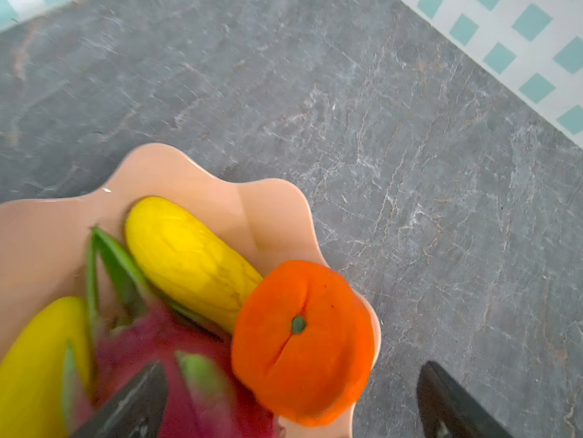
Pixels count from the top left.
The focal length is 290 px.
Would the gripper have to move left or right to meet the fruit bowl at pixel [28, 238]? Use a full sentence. To reach the fruit bowl, the hand has to go left.
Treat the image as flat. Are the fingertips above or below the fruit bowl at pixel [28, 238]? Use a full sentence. The fingertips appear below the fruit bowl at pixel [28, 238] in the image.
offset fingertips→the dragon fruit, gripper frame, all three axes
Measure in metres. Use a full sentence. I can touch the dragon fruit with my fingertips by moving 0.03 metres to the left, 0.05 metres down and 0.01 metres forward.
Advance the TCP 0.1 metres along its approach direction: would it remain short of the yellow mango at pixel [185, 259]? No
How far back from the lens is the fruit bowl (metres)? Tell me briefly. The depth of the fruit bowl is 0.18 metres.
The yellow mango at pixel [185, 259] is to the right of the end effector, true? No
